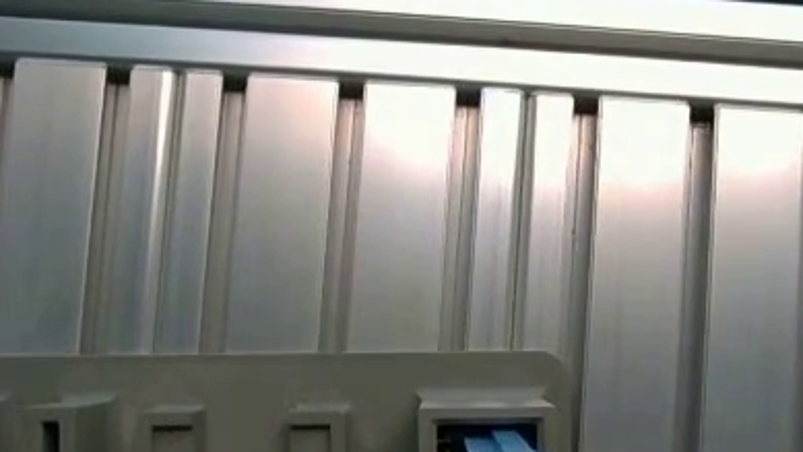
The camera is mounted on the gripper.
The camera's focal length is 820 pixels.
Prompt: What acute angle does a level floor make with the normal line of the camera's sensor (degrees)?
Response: 81

